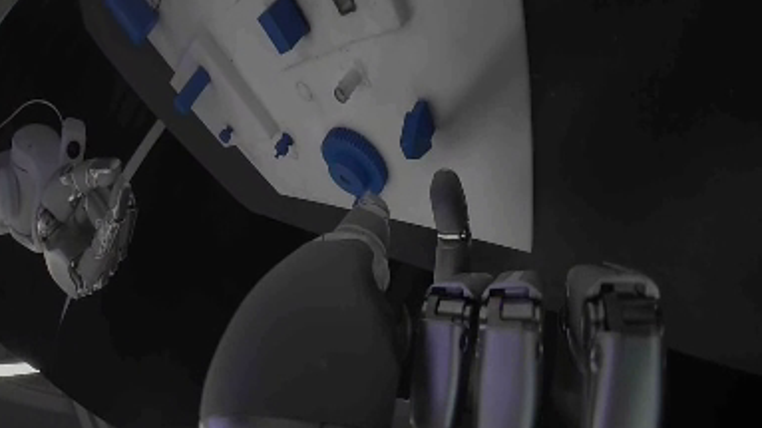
Set the gripper width for the blue gear located at (355, 166): how wide is it, in millimetres?
56 millimetres

